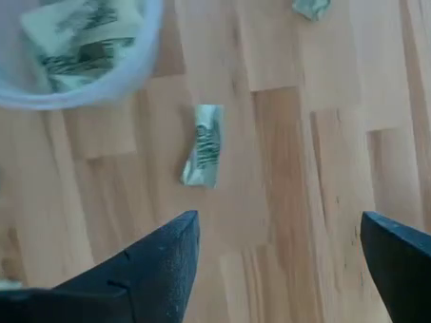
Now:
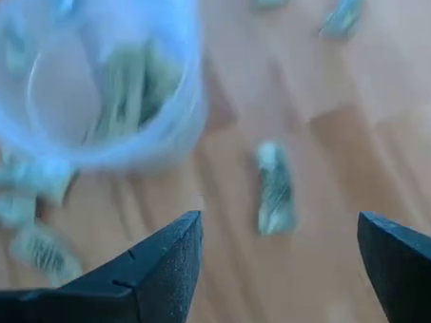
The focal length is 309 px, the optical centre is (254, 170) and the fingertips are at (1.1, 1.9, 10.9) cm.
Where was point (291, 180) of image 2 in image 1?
[221, 143]
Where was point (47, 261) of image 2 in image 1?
out of view
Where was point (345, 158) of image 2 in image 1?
[274, 136]
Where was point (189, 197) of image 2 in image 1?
[123, 138]
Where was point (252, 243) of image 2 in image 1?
[172, 188]
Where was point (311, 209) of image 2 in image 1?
[232, 172]
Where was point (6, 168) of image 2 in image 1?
out of view
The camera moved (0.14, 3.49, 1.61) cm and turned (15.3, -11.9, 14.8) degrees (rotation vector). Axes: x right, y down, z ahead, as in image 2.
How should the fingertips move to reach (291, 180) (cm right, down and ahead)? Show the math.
Match in image 1: (221, 143)
Lens distortion: small
With the camera's turn undone = (221, 143) rotated by (-15.3, 11.9, -14.8) degrees = (290, 227)
Shift in y = 227 - 180 = 47 px
Pixels from centre = 227 - 170 = 57 px
Depth = (focal length * move down - pixels from centre * move ahead) / shift = (309 * 3.49 - 57 * 1.61) / 47 = (1078.41 - 91.77) / 47 = 986.64 / 47 = 21.0 cm
Right of the camera = (x - centre x) * depth / focal length = (291 - 254) * 21.0 / 309 = 2.5 cm
Down from the camera = (y - centre y) * depth / focal length = (180 - 170) * 21.0 / 309 = 0.7 cm
From the fingertips = (right, down, depth) - fingertips = (2.5, 0.7, 21.0) - (1.1, 1.9, 10.9) = (1.4, -1.2, 10.1) cm
Between the fingers? no
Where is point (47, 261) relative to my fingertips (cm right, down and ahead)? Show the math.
Match in image 1: out of view, so can't triangulate
Depth by eye: about 20.0 cm
Right of the camera: about -13.6 cm
Down from the camera: about 6.0 cm
From the fingertips = (right, down, depth) - fingertips = (-13.6, 6.0, 20.0) - (1.1, 1.9, 10.9) = (-14.7, 4.1, 9.1) cm
Between the fingers? no
